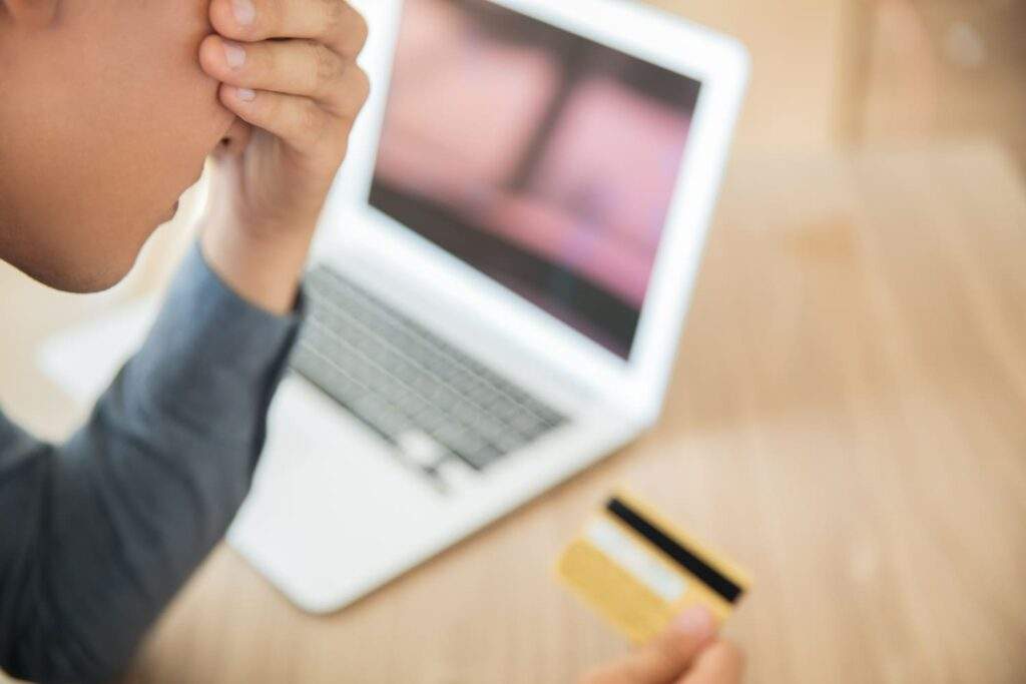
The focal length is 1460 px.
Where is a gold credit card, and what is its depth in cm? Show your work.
Position in the image: (646, 570)
Opposite edges: (566, 548), (740, 595)
Apparent size = sqrt((740 - 566)**2 + (595 - 548)**2) = 180 px
Real size ~ 9.3 cm
Distance from the camera = focal length * real size / apparent size = 1460 * 9.3 / 180 = 75.4 cm
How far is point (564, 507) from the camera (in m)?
0.817
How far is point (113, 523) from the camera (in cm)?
74.9
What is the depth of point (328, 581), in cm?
75.7
